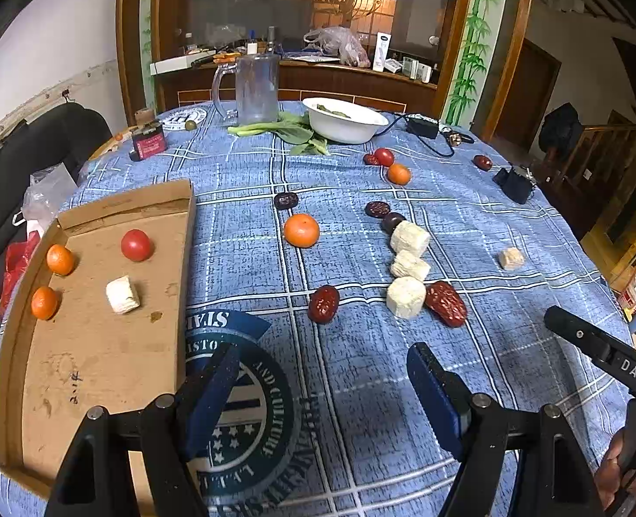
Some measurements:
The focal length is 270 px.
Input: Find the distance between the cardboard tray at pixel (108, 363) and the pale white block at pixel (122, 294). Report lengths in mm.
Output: 57 mm
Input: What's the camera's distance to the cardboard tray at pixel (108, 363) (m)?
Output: 0.148 m
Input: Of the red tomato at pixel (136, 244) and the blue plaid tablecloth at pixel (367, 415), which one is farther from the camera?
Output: The red tomato
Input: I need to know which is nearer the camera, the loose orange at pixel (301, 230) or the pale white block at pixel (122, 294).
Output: The pale white block
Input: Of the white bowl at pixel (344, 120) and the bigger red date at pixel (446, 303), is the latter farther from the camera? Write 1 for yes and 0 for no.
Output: 0
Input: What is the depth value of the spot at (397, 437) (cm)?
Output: 14.0 cm
